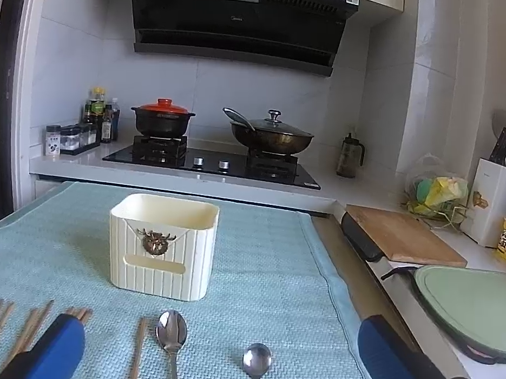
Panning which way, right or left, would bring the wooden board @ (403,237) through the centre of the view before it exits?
right
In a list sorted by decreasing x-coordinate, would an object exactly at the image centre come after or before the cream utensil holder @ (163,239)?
before
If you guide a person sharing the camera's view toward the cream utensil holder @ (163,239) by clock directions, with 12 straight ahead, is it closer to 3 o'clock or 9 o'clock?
9 o'clock
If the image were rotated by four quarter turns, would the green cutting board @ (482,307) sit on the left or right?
right
